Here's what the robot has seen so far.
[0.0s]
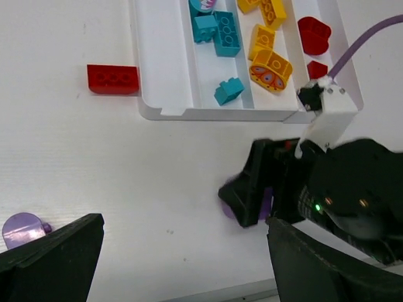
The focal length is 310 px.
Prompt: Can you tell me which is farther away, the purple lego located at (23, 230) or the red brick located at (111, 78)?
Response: red brick

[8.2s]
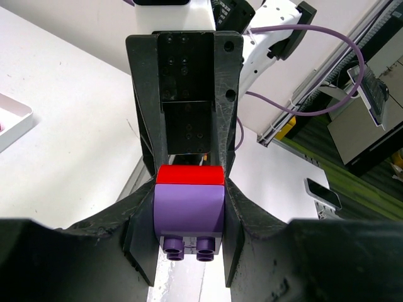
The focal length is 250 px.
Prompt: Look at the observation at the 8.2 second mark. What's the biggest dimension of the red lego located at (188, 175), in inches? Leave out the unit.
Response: 1.3

